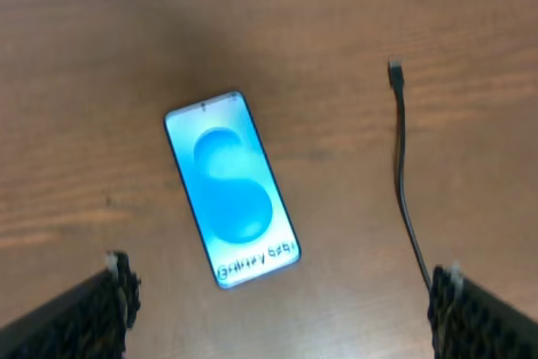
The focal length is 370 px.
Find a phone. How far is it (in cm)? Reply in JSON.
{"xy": [233, 194], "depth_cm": 31.7}
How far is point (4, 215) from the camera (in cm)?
30.7
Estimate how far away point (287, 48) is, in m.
0.357
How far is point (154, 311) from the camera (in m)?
0.302
